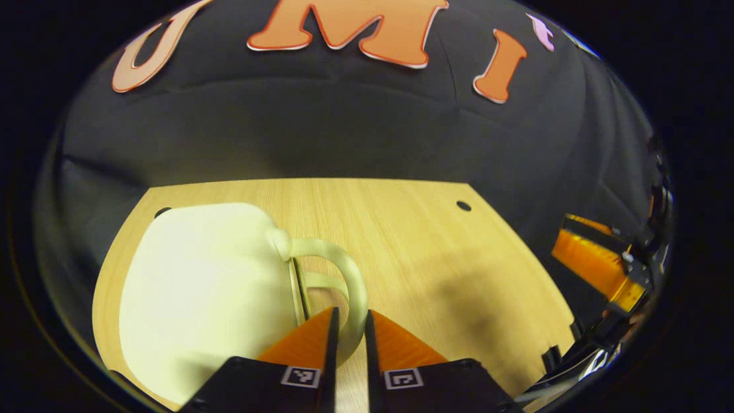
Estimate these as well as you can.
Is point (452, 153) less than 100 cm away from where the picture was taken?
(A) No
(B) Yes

(B) Yes

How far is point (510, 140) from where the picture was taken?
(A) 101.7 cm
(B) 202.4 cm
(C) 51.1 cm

(C) 51.1 cm

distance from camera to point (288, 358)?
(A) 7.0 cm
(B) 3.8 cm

(A) 7.0 cm

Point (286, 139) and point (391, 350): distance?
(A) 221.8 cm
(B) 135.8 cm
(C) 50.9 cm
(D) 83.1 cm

(C) 50.9 cm

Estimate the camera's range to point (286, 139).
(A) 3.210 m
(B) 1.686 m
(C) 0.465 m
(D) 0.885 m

(C) 0.465 m

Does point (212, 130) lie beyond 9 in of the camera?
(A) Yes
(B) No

(A) Yes

